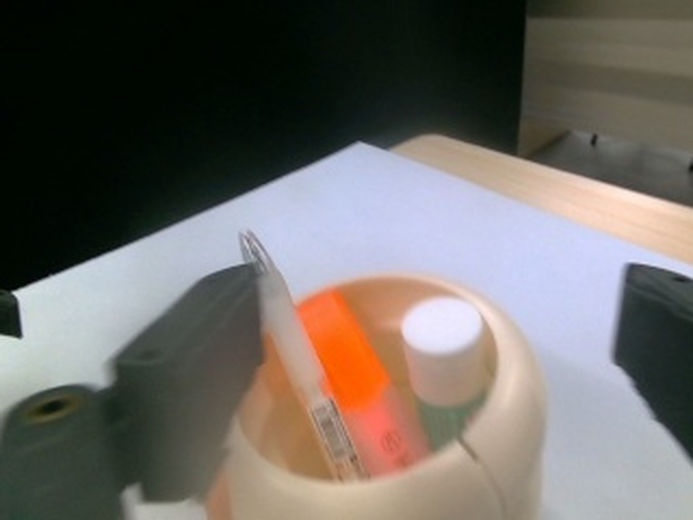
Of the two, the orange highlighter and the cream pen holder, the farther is the orange highlighter.
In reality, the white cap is 23 millimeters wide.
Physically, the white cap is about 33 millimeters in length.
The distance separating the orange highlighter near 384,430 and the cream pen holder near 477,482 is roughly 52 millimeters.
